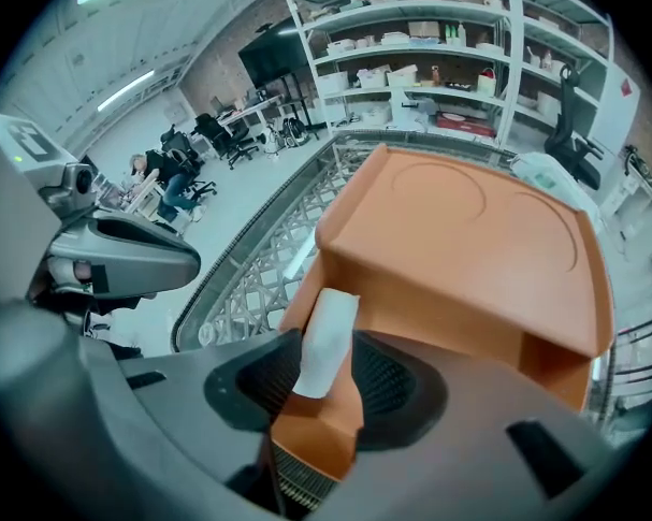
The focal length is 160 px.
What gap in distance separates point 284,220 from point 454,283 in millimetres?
245

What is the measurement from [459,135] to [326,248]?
1917 millimetres

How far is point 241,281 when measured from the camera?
0.223 meters

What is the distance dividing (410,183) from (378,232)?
0.062m

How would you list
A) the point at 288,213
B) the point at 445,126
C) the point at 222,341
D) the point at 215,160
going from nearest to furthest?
the point at 222,341, the point at 288,213, the point at 445,126, the point at 215,160

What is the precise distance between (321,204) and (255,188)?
1860 mm

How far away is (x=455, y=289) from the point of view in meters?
0.075

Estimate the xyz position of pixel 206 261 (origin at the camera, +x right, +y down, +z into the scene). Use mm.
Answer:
(-1143, 23, 1349)

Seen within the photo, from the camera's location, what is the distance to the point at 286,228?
0.818 feet

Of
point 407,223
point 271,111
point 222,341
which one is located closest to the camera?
point 407,223

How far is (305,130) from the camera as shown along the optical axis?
1.970 m

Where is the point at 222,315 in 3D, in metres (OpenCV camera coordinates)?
(-0.146, 0.079, 0.203)

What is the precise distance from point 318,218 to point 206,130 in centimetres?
336.3

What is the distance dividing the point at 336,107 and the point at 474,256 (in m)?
2.874

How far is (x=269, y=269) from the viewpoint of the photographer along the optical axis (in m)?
0.220

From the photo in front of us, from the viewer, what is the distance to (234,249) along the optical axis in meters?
0.247

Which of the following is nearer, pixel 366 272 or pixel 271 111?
pixel 366 272

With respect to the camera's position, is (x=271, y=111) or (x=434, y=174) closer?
(x=434, y=174)

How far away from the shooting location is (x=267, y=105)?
2.115 metres

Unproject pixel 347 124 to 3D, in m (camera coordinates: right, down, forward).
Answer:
(0.268, -1.687, 1.614)

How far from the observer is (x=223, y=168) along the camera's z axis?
257.5 cm

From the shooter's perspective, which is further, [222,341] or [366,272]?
[222,341]

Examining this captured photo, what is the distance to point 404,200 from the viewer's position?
11.3 cm
